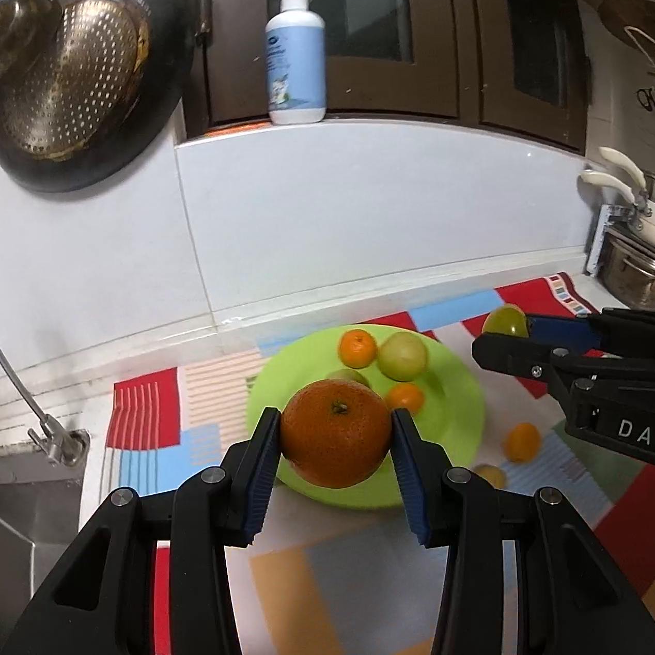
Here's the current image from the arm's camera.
- Which of the large orange at (334, 423) or the small green fruit at (403, 355) could the wrist camera touch with a shorter straight move?
- the large orange
- Would turning the camera left swing it away from or toward the lime green plate at (452, 416)?
- away from
- Seen from the camera, does reaching the soap bottle at (297, 92) from its right put the hand between the small green fruit at (403, 355) and the soap bottle at (297, 92)?
- yes
- If a flash went off at the camera, which object would its light reach last, the soap bottle at (297, 92) or the large orange at (334, 423)?
- the soap bottle
- An arm moving in from the image's left side grabs the first object it reaches horizontally. Which is it, the soap bottle at (297, 92) or the small green fruit at (403, 355)?
- the soap bottle
- Within the frame, could more equal-width items be lined up side by side to the left of the lime green plate at (452, 416) than to its right?
- yes
